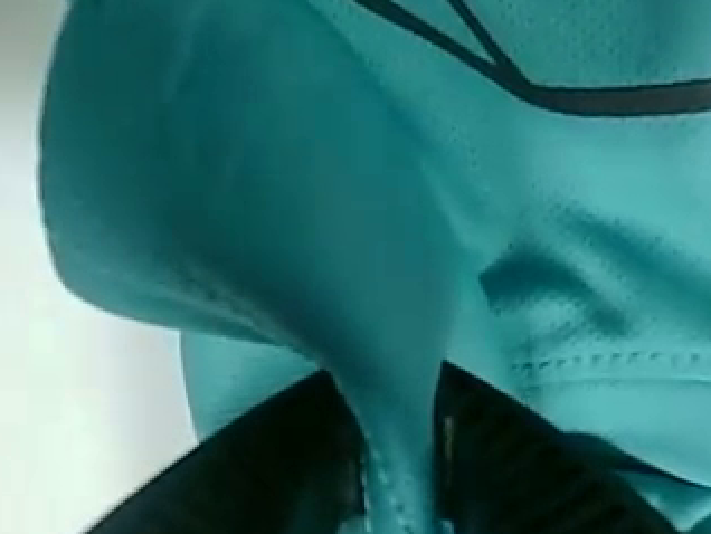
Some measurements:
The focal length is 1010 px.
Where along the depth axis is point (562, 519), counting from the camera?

102 mm

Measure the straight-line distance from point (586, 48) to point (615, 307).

38 mm

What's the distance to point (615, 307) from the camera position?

145 mm

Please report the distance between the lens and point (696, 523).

152 mm

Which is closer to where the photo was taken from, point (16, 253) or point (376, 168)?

point (376, 168)

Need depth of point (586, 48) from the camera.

132 mm

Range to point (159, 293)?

149 mm

